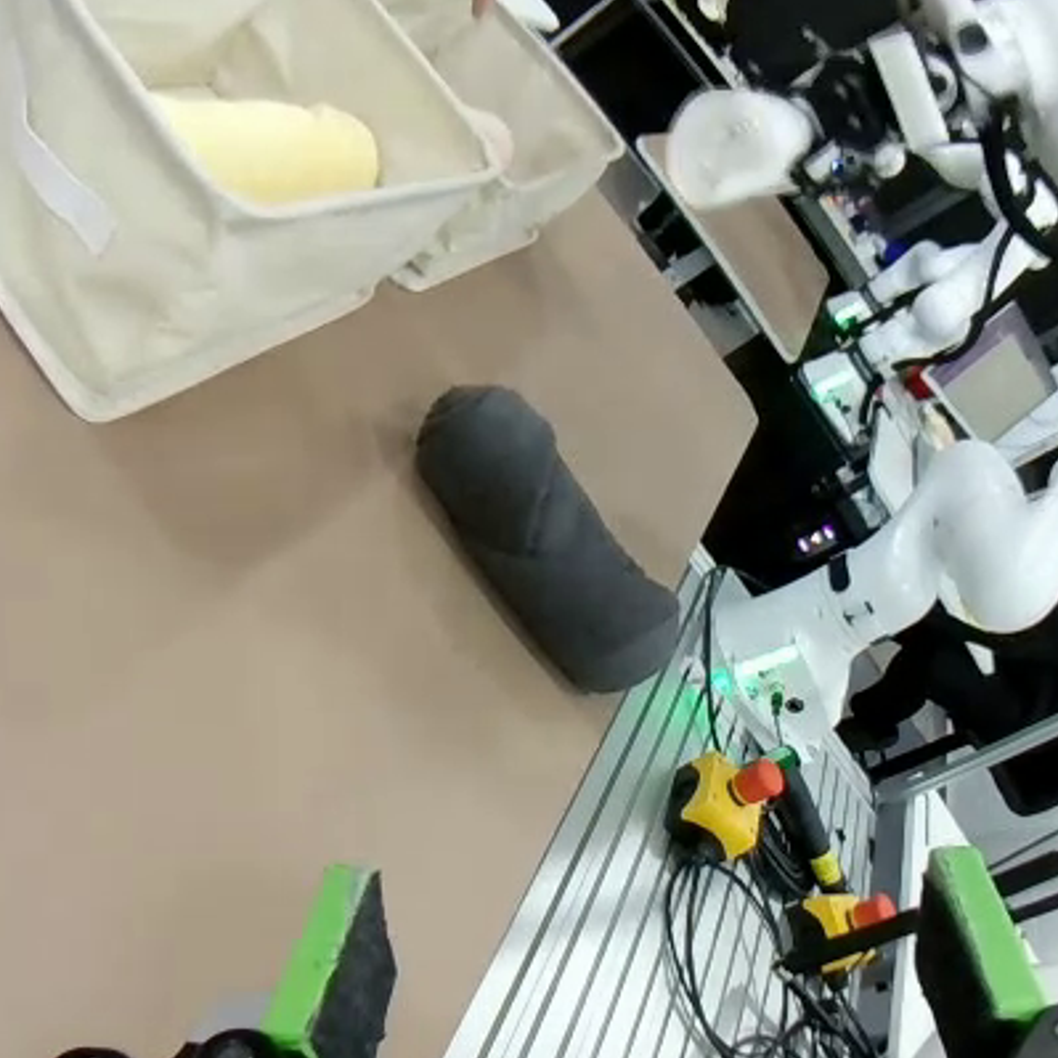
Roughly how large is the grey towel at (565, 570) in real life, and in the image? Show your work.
Actual span ≈ 20.8 cm
Edges: (441, 398), (643, 677)
Span in the image = sqrt((643 - 441)^2 + (677 - 398)^2) = 344 px
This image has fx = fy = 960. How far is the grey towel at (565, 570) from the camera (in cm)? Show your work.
Distance from the camera = focal length * actual span / span in the image = 960 * 20.8 / 344 = 58.0 cm
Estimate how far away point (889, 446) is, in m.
2.385
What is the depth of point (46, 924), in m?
0.279
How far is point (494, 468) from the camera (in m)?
0.542
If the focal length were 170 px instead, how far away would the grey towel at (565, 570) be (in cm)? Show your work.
Distance from the camera = focal length * actual span / span in the image = 170 * 20.8 / 344 = 10.3 cm
